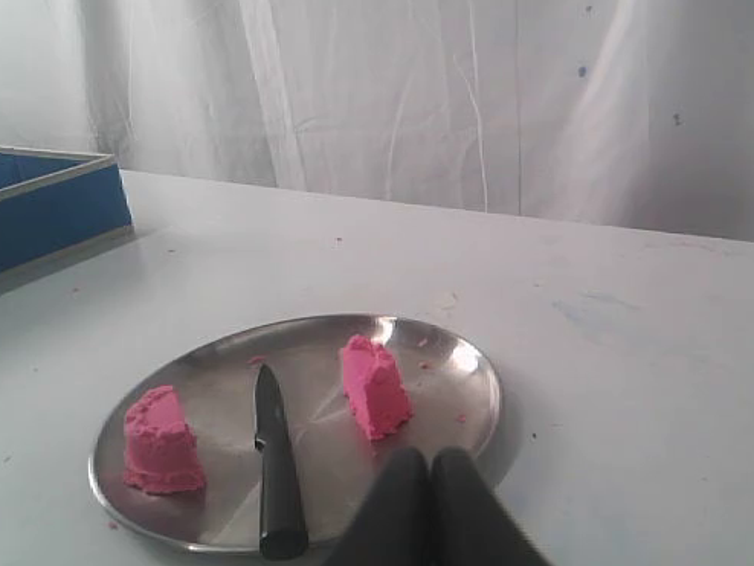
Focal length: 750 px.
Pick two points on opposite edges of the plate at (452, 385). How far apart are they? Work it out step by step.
Real size ~ 24.1 cm
Edges: (88, 470), (501, 397)
Apparent size = sqrt((501 - 88)**2 + (470 - 397)**2) = 419 px
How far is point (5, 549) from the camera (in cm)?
40.9
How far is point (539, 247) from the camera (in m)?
0.706
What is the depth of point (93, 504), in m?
0.438
